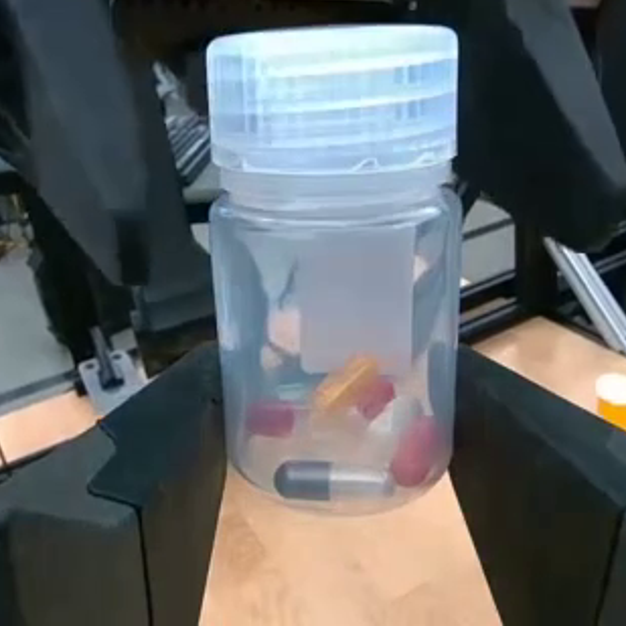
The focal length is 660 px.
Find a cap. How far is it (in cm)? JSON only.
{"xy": [333, 98], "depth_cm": 7.4}
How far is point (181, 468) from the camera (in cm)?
7.3
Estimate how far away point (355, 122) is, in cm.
7.5
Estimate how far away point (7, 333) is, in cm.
261.7
